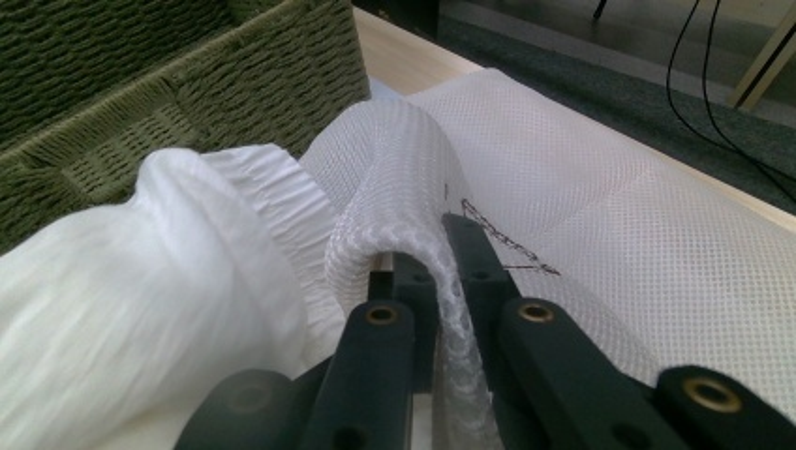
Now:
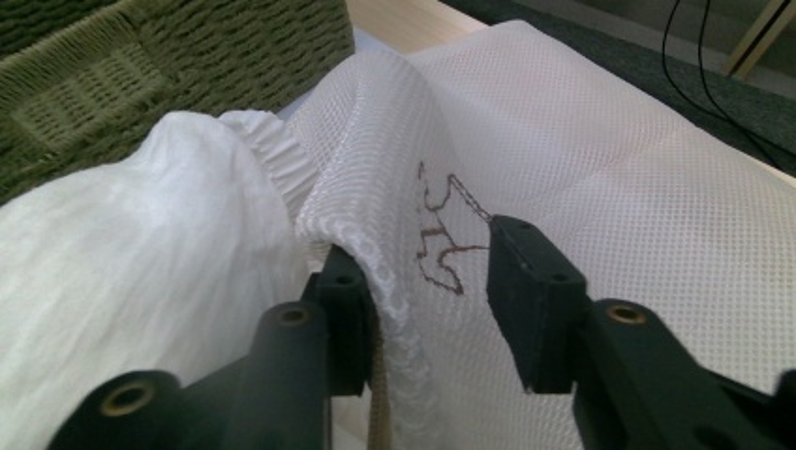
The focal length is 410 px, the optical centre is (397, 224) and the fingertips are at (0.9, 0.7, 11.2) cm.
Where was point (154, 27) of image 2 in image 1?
[191, 88]
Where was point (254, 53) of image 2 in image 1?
[278, 106]
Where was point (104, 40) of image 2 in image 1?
[146, 102]
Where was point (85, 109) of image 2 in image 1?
[124, 163]
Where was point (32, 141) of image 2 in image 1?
[78, 193]
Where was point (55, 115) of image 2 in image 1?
[97, 169]
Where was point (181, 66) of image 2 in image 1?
[212, 121]
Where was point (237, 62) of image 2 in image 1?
[262, 115]
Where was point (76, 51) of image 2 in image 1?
[121, 113]
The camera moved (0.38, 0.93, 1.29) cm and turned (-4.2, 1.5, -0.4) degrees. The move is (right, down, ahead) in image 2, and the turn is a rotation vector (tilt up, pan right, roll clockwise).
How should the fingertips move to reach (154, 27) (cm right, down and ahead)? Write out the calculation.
In image 1: (191, 88)
Lens distortion: small, but the shift is too small to rely on once the turn is undone
Estimated depth ≈ 24.3 cm
Right of the camera ≈ -14.6 cm
Down from the camera ≈ -11.9 cm
From the fingertips = (right, down, depth) − fingertips = (-14.6, -11.9, 24.3) − (0.9, 0.7, 11.2) = (-15.5, -12.6, 13.1) cm
Would the fingertips close on that exact spot? no
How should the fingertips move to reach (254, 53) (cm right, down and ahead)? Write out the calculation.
In image 1: (278, 106)
Lens distortion: small, but the shift is too small to rely on once the turn is undone
Estimated depth ≈ 29.7 cm
Right of the camera = (x − centre x) × depth ÷ focal length = (254 − 397) × 29.7 ÷ 410 = -10.4 cm
Down from the camera = (y − centre y) × depth ÷ focal length = (53 − 224) × 29.7 ÷ 410 = -12.4 cm
From the fingertips = (right, down, depth) − fingertips = (-10.4, -12.4, 29.7) − (0.9, 0.7, 11.2) = (-11.3, -13.1, 18.5) cm
Would the fingertips close on that exact spot? no
